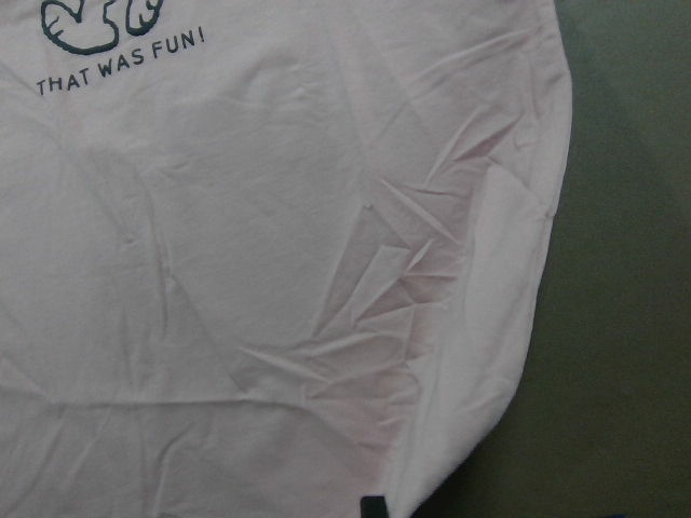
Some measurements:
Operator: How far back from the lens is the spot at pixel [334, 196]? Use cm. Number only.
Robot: 26.2
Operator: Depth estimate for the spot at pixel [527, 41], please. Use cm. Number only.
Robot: 25.5
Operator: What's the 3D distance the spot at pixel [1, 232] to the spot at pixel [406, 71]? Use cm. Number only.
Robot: 25.6
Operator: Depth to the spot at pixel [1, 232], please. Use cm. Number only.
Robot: 30.0
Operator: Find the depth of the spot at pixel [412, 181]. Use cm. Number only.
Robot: 25.5
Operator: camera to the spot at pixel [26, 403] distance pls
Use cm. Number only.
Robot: 28.2
